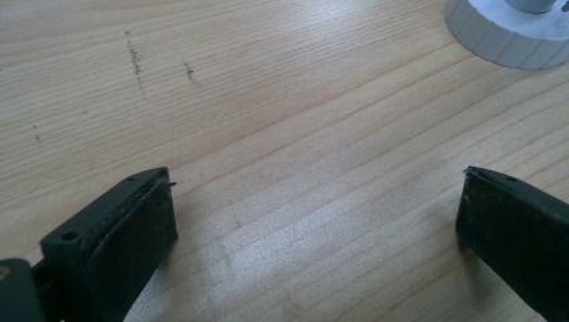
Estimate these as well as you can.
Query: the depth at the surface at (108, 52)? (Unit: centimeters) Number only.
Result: 13.1
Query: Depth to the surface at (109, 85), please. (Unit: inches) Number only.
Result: 4.8
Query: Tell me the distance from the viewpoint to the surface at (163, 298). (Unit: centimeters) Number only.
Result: 8.6
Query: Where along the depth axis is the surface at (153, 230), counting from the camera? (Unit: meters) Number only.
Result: 0.075
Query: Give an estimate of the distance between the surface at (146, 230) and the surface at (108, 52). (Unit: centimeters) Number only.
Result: 10.0
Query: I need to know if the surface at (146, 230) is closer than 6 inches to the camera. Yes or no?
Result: yes
